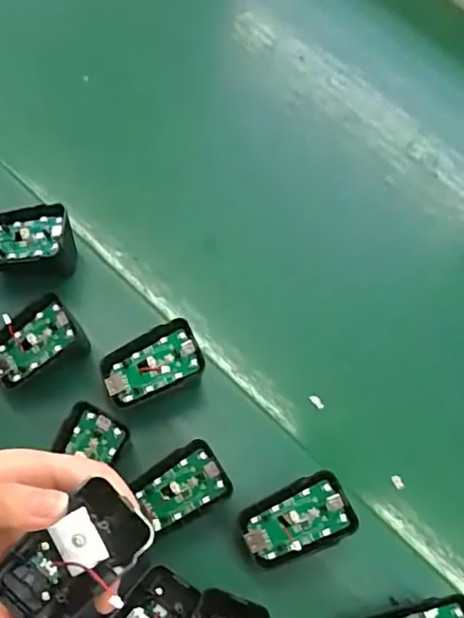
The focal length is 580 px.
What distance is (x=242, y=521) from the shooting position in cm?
35.0

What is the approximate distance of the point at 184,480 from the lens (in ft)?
1.156

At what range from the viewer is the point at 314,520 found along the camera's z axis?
34.3 cm

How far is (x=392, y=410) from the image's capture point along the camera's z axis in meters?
1.050

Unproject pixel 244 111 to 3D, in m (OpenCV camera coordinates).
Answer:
(0.015, -0.346, 1.263)

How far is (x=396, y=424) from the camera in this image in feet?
3.373

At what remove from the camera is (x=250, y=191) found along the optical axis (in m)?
1.411

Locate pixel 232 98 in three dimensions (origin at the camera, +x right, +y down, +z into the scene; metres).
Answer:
(-0.008, -0.365, 1.245)

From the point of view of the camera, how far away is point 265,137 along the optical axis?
1.308 meters

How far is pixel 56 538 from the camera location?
0.242 metres

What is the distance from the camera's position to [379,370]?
3.579ft

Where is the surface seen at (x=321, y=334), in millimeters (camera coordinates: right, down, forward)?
(193, 84, 1315)

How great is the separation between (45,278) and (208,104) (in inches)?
36.73
